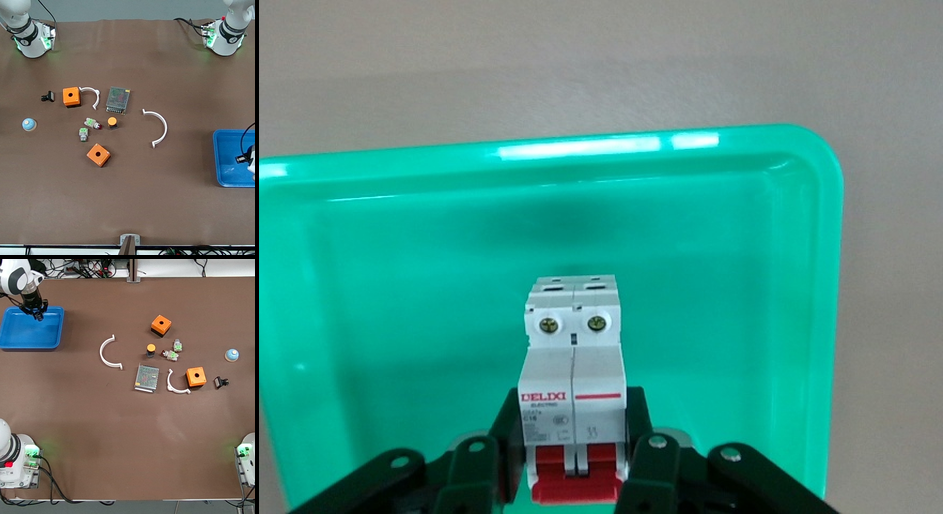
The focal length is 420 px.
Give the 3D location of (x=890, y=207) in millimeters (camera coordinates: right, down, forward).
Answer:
(180, -32, 258)

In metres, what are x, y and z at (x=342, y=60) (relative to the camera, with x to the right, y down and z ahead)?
(-0.143, -0.109, 0.225)

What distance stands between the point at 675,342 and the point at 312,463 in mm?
234

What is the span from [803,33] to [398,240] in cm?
26.5

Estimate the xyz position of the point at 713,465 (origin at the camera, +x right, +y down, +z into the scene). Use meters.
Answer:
(0.028, 0.053, 0.106)

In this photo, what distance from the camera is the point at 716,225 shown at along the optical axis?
25.3 cm

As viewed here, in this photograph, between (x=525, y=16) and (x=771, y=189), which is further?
(x=771, y=189)

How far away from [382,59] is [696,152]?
0.180m

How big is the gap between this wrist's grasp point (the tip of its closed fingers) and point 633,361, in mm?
110

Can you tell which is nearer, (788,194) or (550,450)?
(550,450)

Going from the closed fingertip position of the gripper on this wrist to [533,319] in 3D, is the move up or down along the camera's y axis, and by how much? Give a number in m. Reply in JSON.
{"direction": "up", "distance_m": 0.037}

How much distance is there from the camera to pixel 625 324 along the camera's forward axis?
26.4 centimetres

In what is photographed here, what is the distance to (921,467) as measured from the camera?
11.79 inches

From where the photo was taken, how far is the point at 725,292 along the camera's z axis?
0.262 m

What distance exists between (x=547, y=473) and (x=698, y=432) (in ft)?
0.566

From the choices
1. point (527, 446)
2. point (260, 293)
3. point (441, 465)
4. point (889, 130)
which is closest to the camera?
point (441, 465)

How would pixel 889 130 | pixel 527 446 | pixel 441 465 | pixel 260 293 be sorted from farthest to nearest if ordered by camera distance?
pixel 889 130 → pixel 260 293 → pixel 527 446 → pixel 441 465

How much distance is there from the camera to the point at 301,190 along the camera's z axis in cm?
22.6

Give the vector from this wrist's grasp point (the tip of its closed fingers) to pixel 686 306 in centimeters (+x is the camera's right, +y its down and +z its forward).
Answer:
(6.4, -2.9, 9.9)

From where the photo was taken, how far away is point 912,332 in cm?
27.6

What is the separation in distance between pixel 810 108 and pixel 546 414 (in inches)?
8.88

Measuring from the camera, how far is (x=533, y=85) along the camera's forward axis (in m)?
0.233

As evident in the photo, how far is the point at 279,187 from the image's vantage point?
21.8 centimetres

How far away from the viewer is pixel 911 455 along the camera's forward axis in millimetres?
297

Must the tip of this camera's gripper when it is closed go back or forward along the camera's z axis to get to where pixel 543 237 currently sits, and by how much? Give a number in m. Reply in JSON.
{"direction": "forward", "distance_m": 0.086}

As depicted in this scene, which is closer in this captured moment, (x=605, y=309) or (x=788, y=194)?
(x=605, y=309)

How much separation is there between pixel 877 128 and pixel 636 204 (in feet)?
0.503
